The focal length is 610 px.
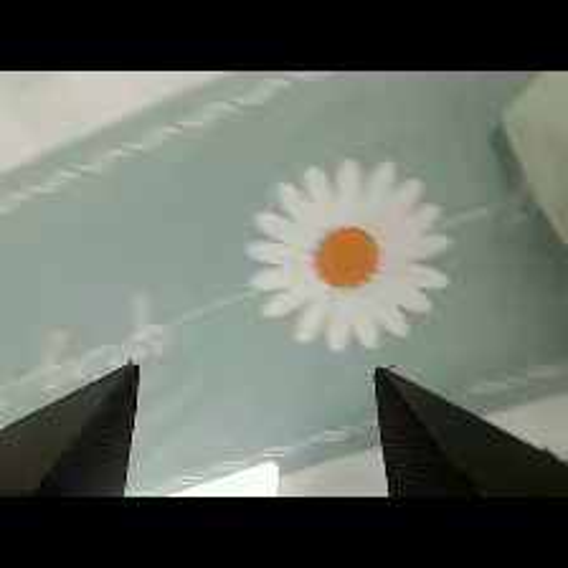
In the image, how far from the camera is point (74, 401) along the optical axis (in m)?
0.10

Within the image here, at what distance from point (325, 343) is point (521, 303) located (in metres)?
0.12

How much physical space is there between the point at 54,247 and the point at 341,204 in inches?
7.22

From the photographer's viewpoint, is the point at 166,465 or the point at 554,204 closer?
the point at 554,204

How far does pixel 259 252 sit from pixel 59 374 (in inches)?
6.37

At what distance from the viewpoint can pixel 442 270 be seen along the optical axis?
36.2 cm

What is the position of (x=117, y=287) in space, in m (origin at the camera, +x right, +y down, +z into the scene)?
(-0.094, -0.004, 0.390)

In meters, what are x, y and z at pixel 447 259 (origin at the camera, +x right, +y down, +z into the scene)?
(0.108, -0.020, 0.361)

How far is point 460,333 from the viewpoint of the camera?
371 millimetres

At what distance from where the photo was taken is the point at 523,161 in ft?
1.12

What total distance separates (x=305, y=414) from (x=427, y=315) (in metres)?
0.10

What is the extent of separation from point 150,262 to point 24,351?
0.11 meters

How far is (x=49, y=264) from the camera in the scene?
0.39 metres

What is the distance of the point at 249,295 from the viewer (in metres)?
0.38

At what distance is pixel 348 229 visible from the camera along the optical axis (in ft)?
1.19

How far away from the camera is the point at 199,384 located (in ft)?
1.31

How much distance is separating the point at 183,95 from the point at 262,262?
110mm

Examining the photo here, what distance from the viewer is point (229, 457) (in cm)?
41.1

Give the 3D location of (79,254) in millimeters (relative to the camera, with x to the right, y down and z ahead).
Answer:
(-118, -25, 388)
